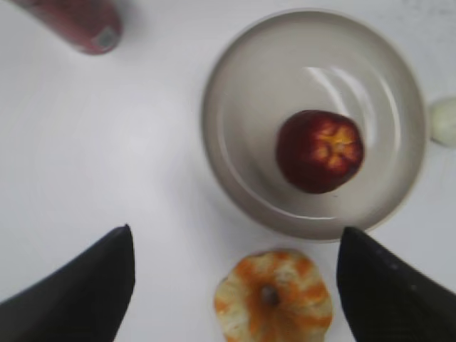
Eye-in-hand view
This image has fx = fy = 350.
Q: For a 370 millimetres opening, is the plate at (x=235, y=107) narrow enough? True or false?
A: true
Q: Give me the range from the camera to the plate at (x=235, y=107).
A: about 34.9 centimetres
